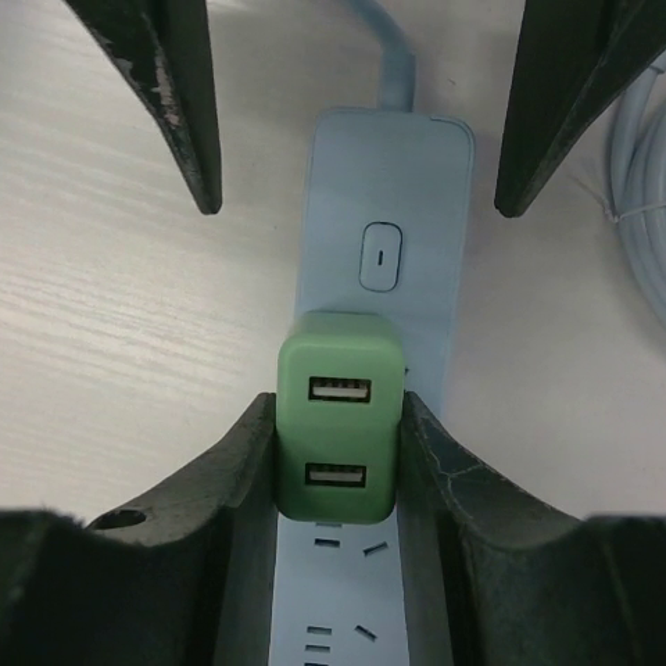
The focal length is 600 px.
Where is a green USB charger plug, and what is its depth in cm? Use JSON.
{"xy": [340, 360], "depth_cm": 12.0}
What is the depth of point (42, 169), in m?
0.196
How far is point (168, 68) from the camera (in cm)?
12.0
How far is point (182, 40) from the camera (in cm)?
12.4
